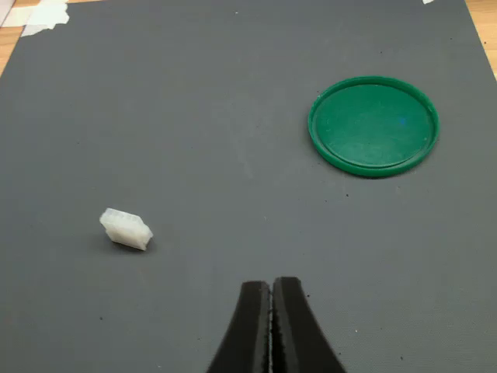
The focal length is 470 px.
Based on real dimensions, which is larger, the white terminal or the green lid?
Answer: The green lid.
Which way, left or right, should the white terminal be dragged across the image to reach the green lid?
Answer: Right.
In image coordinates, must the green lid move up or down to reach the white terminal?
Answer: Down.
